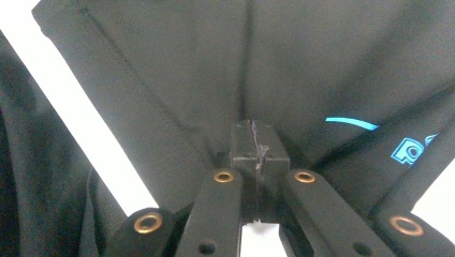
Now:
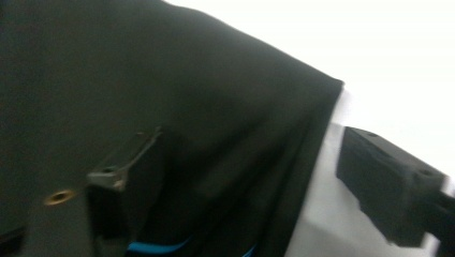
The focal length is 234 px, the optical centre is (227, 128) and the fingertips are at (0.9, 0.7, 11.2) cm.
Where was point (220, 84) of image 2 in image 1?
[420, 3]
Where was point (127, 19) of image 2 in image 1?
out of view
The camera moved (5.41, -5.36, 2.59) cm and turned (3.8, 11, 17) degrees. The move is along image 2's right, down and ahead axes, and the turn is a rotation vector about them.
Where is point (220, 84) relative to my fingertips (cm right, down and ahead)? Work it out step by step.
Same point in image 1: (420, 3)
Lens distortion: small
Corrected for the turn = (420, 3) rotated by (-3.8, -11, -17) degrees = (315, -3)
Parallax in x = 315 - 220 = 95 px
Pixels from centre = 315 - 227 = 88 px
Depth = (focal length · move right - pixels from centre · move ahead) / parallax = (234 · 5.41 - 88 · 2.59) / 95 = (1265.94 - 227.92) / 95 = 1038.02 / 95 = 10.9 cm
Right of the camera = (x - centre x) · depth / focal length = (220 - 227) · 10.9 / 234 = -0.3 cm
Down from the camera = (y - centre y) · depth / focal length = (84 - 128) · 10.9 / 234 = -2.0 cm
From the fingertips = (right, down, depth) - fingertips = (-0.3, -2.0, 10.9) - (0.9, 0.7, 11.2) = (-1.2, -2.7, -0.3) cm
Between the fingers? no
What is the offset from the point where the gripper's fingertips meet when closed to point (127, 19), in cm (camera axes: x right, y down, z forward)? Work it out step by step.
Same point in image 1: out of view, so can't triangulate
Depth ≈ 13.9 cm
Right of the camera = (x - centre x) · depth / focal length = (127 - 227) · 13.9 / 234 = -5.9 cm
Down from the camera = (y - centre y) · depth / focal length = (19 - 128) · 13.9 / 234 = -6.5 cm
From the fingertips = (right, down, depth) - fingertips = (-5.9, -6.5, 13.9) - (0.9, 0.7, 11.2) = (-6.8, -7.2, 2.7) cm
Between the fingers? no
